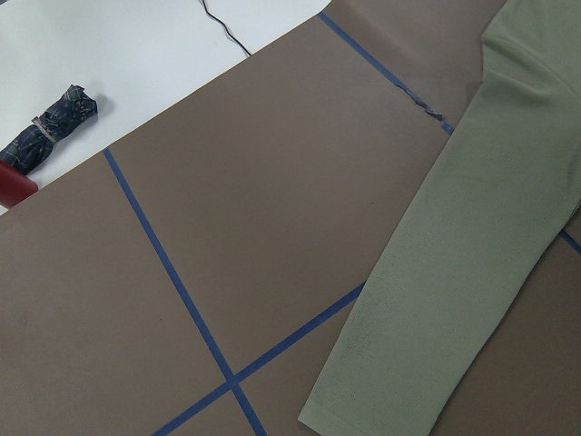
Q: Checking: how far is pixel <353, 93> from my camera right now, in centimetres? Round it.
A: 60 cm
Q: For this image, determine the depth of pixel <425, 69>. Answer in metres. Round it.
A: 0.60 m
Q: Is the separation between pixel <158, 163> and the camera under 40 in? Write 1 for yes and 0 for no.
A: 1
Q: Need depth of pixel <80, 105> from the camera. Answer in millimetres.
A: 781 mm
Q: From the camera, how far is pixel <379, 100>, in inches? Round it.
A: 23 in
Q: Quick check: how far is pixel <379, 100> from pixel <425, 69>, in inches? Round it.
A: 3 in
